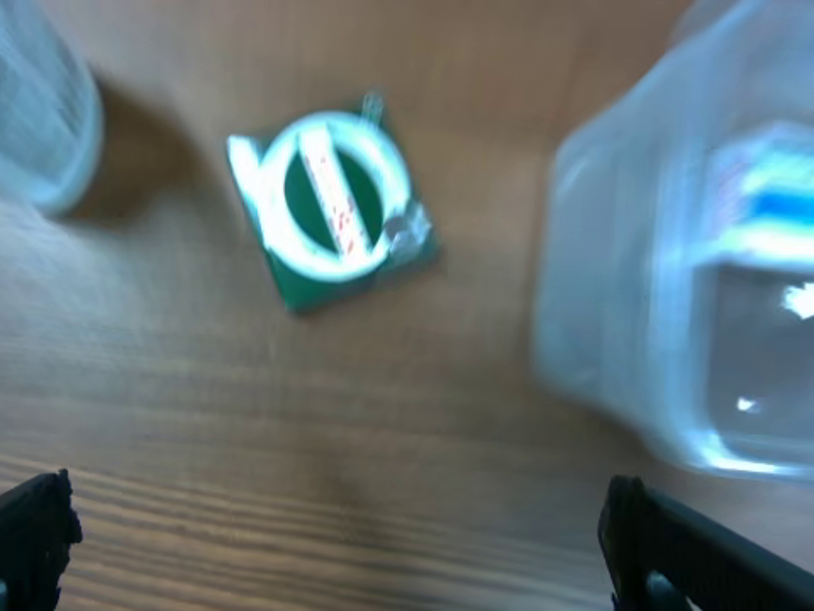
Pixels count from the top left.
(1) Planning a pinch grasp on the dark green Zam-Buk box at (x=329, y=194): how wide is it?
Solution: 6.0 centimeters
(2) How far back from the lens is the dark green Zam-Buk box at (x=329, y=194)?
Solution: 20.4 centimeters
